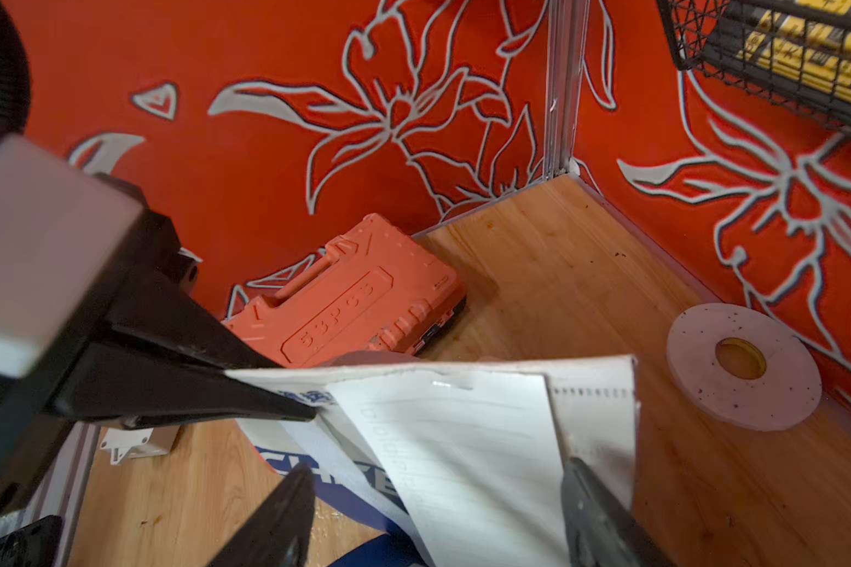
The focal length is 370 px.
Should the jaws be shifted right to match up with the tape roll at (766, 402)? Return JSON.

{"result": true}

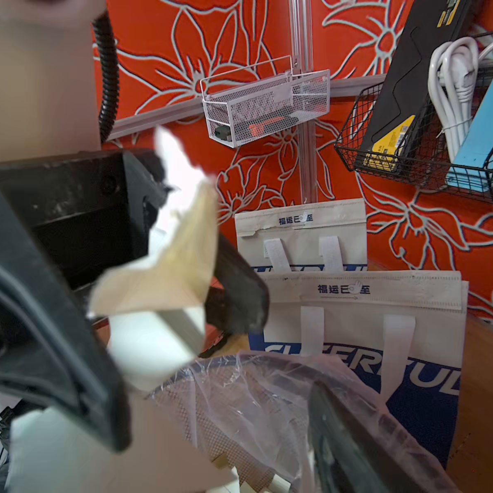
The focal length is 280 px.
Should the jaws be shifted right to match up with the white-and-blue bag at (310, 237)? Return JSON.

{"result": true}

